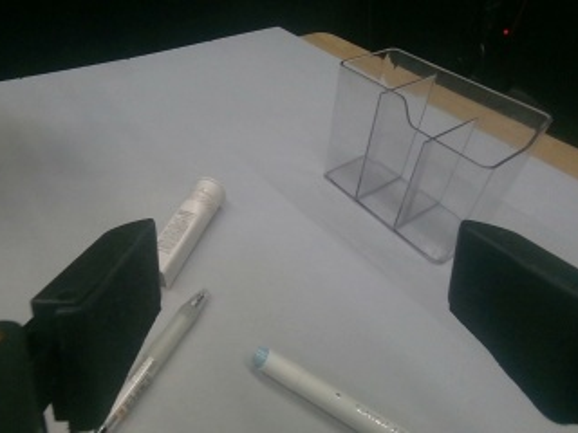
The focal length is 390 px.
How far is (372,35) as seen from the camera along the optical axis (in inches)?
59.99

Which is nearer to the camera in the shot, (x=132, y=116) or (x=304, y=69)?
(x=132, y=116)

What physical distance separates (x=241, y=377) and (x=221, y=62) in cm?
42.6

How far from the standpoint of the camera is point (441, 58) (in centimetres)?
155.3

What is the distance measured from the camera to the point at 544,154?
439 mm

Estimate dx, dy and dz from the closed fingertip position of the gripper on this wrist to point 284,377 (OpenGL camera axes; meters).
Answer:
(-0.004, -0.080, -0.096)

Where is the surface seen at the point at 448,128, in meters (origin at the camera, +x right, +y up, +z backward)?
(0.114, 0.063, -0.290)

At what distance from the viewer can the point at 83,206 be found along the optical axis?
297mm

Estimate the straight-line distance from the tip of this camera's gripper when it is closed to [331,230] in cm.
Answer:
19.4

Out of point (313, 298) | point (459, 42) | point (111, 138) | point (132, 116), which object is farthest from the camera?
point (459, 42)

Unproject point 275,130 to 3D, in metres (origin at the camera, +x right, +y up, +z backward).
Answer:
(-0.015, 0.088, -0.403)

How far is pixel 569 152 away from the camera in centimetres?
44.6

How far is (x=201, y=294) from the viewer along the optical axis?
0.243 meters

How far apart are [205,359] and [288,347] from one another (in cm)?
4.8

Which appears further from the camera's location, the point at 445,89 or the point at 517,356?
the point at 445,89

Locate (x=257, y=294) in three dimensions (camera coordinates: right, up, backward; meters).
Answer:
(-0.021, -0.051, -0.254)

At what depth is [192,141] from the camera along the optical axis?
376 millimetres

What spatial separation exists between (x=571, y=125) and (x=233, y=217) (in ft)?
5.978

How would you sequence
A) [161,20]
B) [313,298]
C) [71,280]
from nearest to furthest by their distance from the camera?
1. [71,280]
2. [313,298]
3. [161,20]

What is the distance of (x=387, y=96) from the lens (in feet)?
0.853

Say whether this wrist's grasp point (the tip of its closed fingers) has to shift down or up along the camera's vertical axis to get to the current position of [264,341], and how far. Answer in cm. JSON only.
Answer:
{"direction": "down", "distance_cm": 6.7}

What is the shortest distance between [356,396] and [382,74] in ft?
0.763

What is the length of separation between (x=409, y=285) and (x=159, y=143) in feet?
0.838

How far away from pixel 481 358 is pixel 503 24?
197.4 cm

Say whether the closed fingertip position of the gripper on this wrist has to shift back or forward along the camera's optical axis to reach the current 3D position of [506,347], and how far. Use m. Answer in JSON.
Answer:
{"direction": "back", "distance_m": 0.033}

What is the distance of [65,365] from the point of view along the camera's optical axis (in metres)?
0.059

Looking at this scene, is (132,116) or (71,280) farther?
(132,116)
